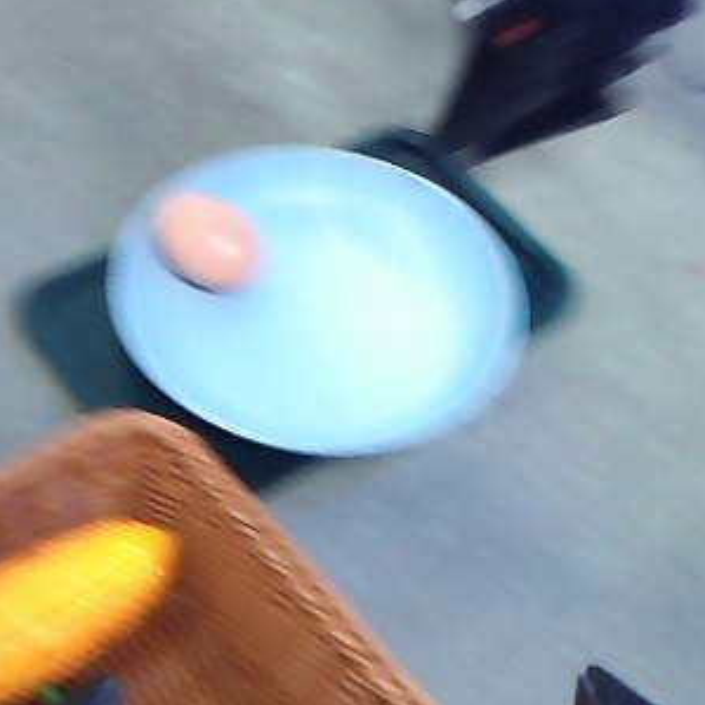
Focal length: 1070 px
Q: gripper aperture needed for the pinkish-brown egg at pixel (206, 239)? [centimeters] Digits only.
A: 5.9
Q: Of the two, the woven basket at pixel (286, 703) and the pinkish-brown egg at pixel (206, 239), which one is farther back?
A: pinkish-brown egg
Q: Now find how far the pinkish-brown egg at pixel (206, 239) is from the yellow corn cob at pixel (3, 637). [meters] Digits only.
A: 0.236
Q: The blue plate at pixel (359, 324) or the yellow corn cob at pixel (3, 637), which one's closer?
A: yellow corn cob
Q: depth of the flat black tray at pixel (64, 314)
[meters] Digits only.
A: 0.556
